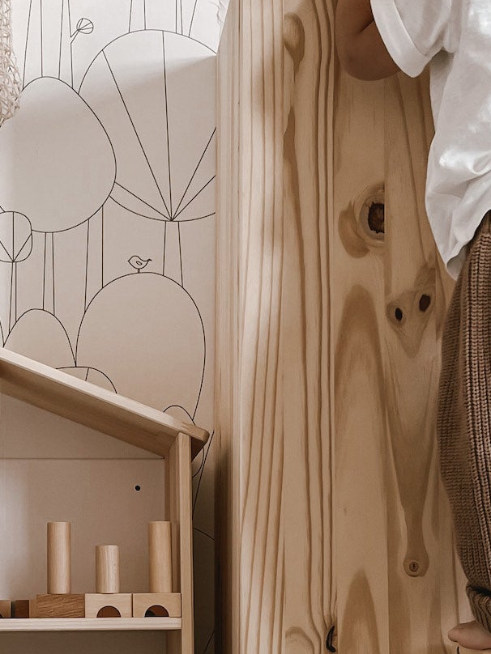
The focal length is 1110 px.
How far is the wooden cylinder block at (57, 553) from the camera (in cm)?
132.2
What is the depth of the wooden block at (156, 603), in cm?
129.0
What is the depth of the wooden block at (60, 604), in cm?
128.4
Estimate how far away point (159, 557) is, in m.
1.31
